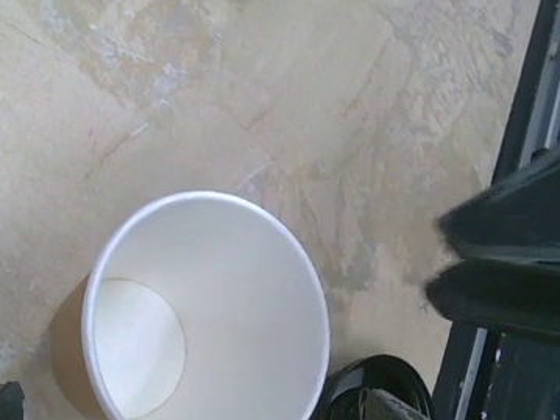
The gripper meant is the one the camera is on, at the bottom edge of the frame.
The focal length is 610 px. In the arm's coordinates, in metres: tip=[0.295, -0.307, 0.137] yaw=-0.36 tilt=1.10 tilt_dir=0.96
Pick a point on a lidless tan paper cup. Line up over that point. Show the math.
Lidless tan paper cup: pixel (189, 344)
Spot straight below the gripper: (73, 412)
Gap right in the image: about 0.053 m
Gap up in the image: about 0.032 m
Image right, in the arm's axes = (cos(yaw), sin(yaw)) = (cos(-0.36), sin(-0.36)) = (0.936, -0.352)
Image up, in the arm's axes = (-sin(yaw), cos(yaw)) = (0.352, 0.936)
Move = gap right * image right + gap up * image up = 0.053 * (0.936, -0.352) + 0.032 * (0.352, 0.936) = (0.061, 0.011) m
Goal = tip + move = (0.295, -0.307) + (0.061, 0.011) = (0.356, -0.296) m
Distance to move = sqrt(0.061^2 + 0.011^2) = 0.062 m
Lined up to begin with (within 0.02 m)? 0.062 >= 0.02, so no
